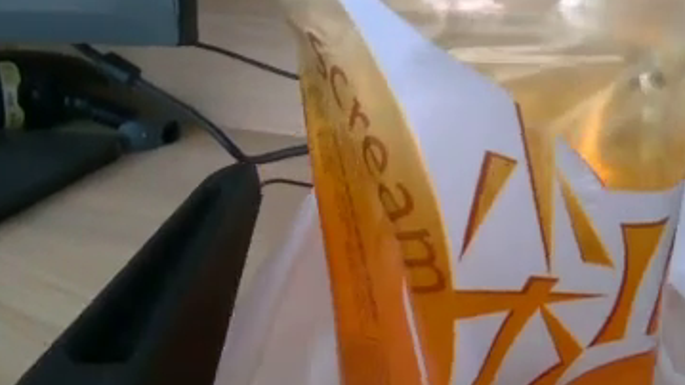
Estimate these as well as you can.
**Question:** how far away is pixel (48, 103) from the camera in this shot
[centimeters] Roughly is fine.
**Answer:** It's about 55 cm away.

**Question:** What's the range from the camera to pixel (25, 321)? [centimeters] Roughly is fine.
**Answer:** Pixel (25, 321) sits about 31 cm away.

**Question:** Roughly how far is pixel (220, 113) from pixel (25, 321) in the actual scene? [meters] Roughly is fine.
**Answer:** Close to 0.25 m.

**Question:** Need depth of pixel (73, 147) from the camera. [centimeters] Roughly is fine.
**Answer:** About 48 cm from the camera.

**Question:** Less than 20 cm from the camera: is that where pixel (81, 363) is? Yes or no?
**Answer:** yes

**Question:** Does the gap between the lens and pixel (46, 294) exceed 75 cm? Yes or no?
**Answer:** no

